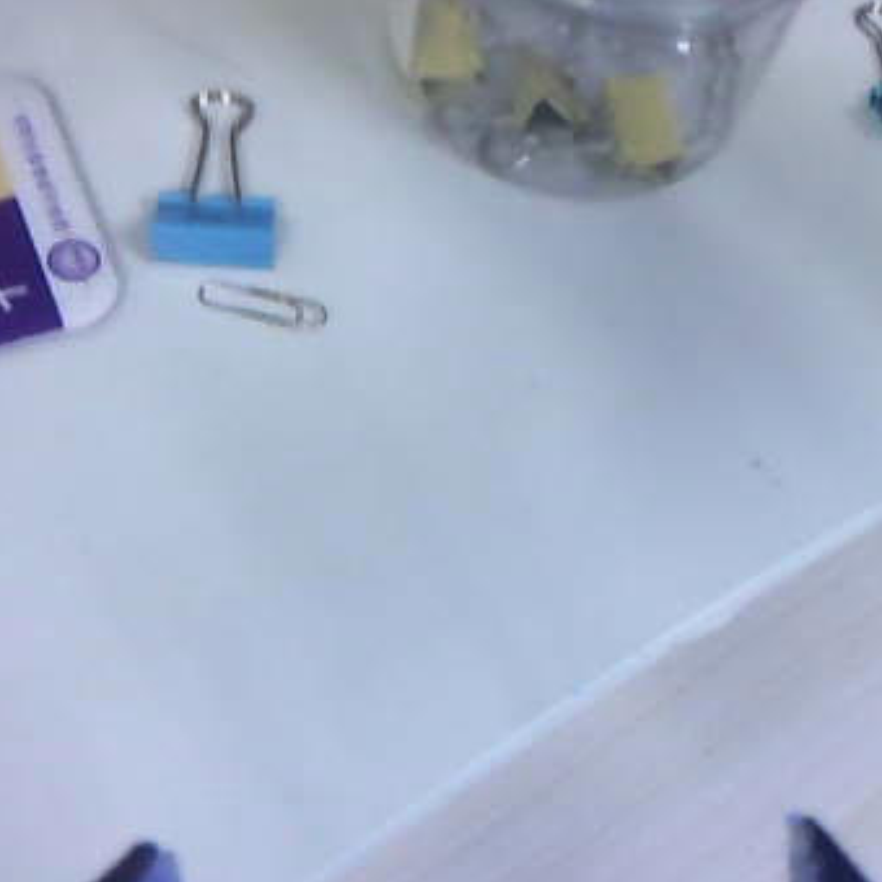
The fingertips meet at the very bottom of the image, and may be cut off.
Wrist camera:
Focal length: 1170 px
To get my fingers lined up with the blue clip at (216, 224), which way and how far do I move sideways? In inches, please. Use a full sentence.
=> The horizontal offset in the image from the tool tip to the blue clip at (216, 224) is 3.0 inches to the left.
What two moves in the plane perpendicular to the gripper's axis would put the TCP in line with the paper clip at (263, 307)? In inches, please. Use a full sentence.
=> Move the gripper 2.6 inches to the left and 1.3 inches down.
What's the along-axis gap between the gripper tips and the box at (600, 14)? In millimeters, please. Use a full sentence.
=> Looking down the gripper's axis, the fingertips are behind the box at (600, 14) by 194 millimeters.
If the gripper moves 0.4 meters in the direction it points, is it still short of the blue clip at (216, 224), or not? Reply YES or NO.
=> NO
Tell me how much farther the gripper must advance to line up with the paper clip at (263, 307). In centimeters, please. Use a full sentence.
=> The remaining forward travel before the fingers are even with the paper clip at (263, 307) is 17.5 centimeters.
